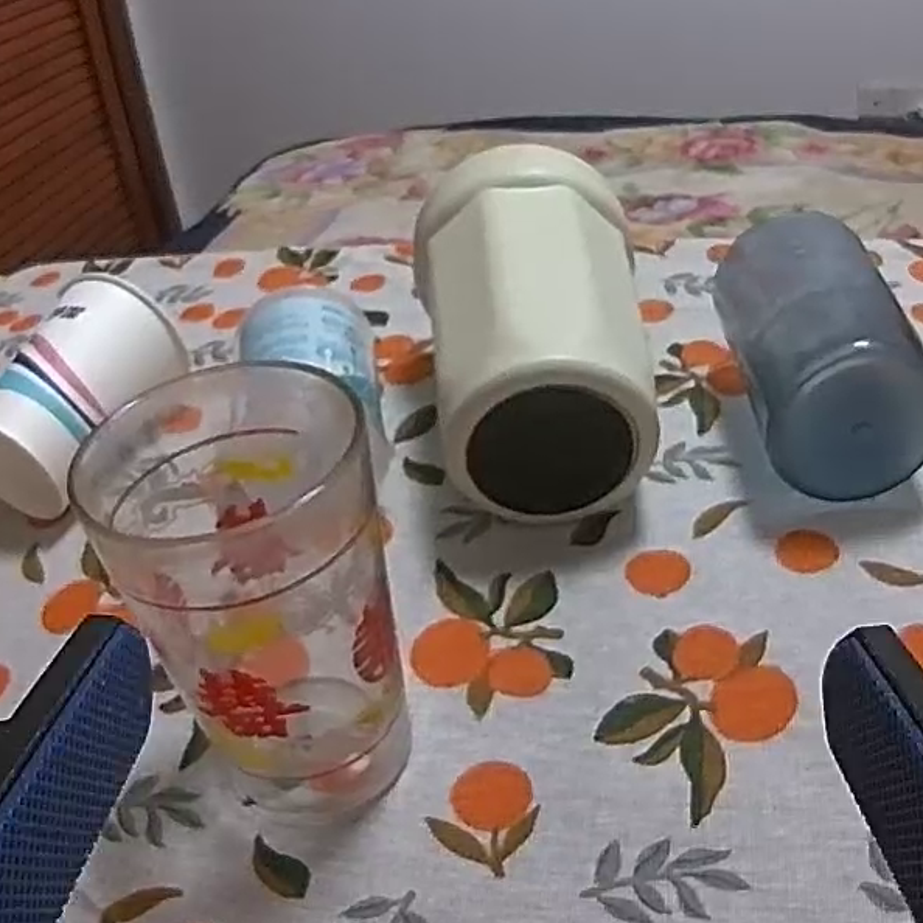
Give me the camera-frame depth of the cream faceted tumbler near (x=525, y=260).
Looks like 31.8 cm.
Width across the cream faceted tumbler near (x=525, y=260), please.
I'd estimate 6.8 cm.
